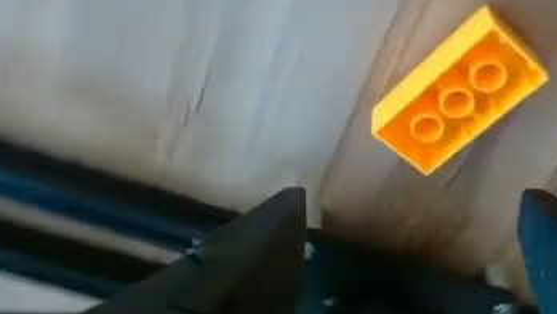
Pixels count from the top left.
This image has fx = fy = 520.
At what distance from the camera does pixel [322, 173] appear, in metres? A rough figure will do. ~0.24 meters.
Work out how far pixel [415, 188] is from the camera's viewpoint. In metres, please. A rough figure will do. ~0.23 meters.
Estimate, in the real 3D scene, the distance from pixel [415, 188] to pixel [160, 125]. In metres, please. A rough figure will do. ~0.12 meters.
What depth does the camera see pixel [482, 114] at, in metres? A rough figure will do. ~0.19 meters.
Please estimate how far pixel [482, 114] lies from pixel [322, 173]. In metres, please. A rough figure will do. ~0.08 meters.
